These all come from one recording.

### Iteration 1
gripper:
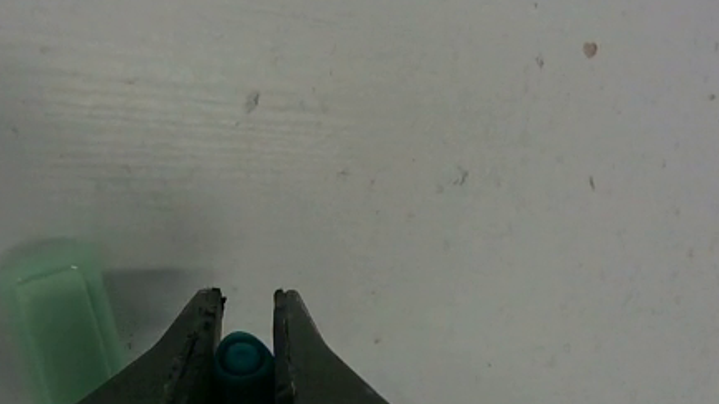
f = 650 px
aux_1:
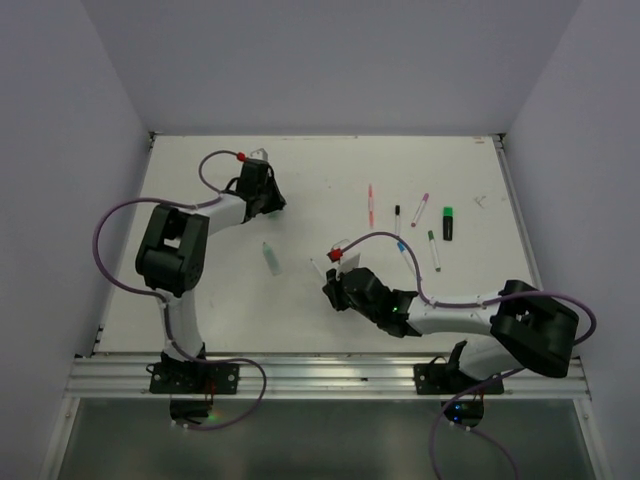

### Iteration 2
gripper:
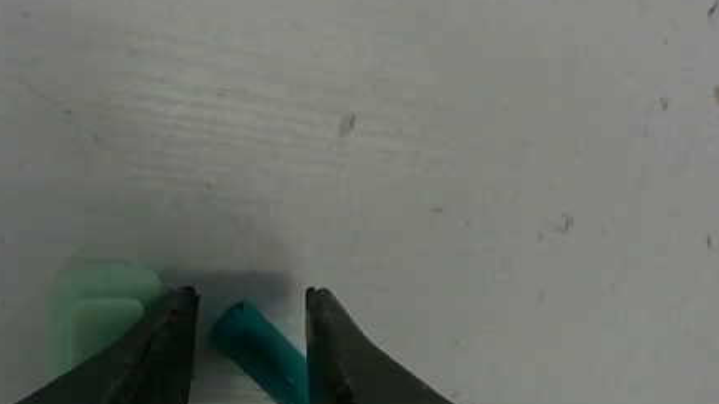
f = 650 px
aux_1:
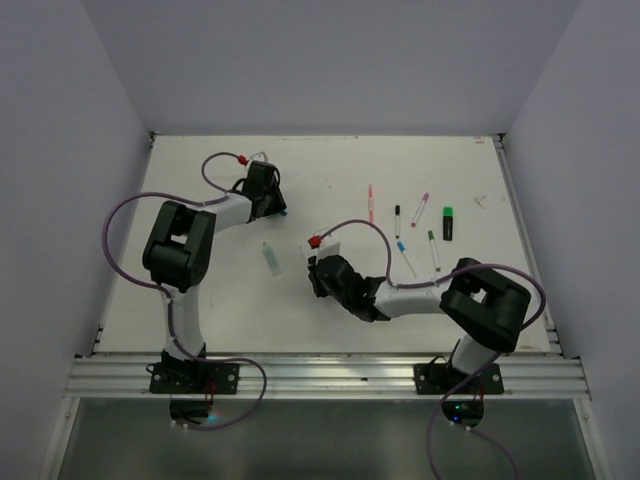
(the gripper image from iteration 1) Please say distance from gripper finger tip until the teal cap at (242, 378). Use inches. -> 1.0
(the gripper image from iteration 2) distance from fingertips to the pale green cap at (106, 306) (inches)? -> 1.3
